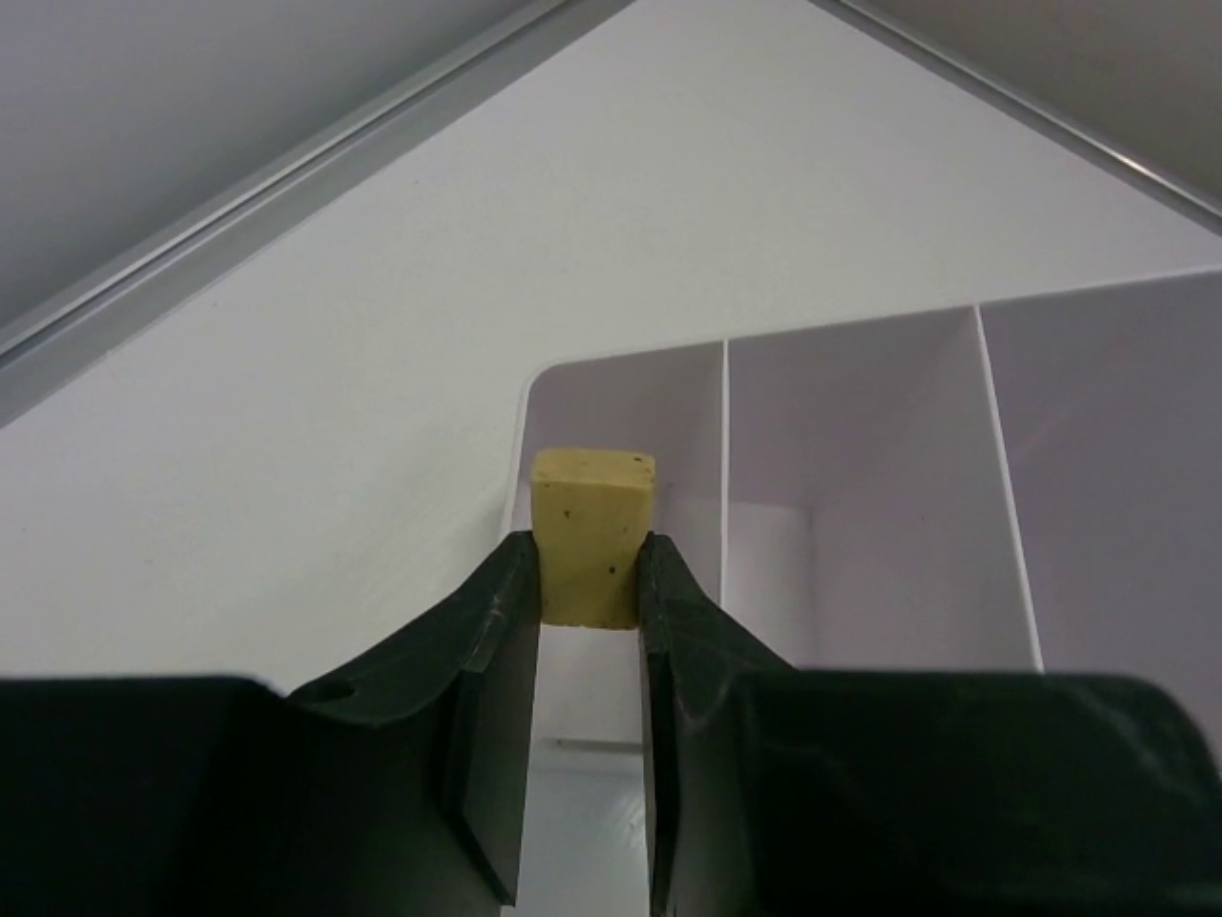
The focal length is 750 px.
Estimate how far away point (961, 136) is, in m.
0.35
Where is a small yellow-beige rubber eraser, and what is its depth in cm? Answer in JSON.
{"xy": [592, 495], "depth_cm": 12.9}
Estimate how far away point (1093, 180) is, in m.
0.34
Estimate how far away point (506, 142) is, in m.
0.32
